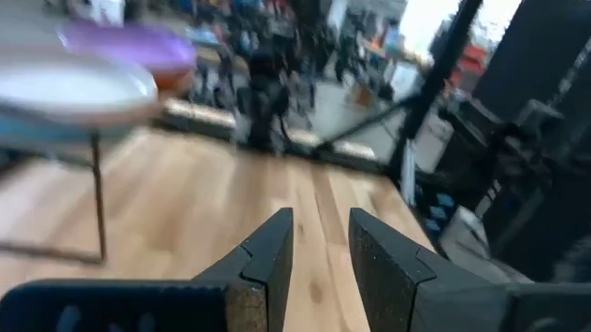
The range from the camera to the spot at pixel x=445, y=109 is 1.025 meters.
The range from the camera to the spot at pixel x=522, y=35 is 2.057 meters.
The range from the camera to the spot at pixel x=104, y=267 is 0.354 meters.
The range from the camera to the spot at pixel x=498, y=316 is 0.039 meters.
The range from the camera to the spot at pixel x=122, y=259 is 0.371 meters.
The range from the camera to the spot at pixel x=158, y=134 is 0.687 meters.
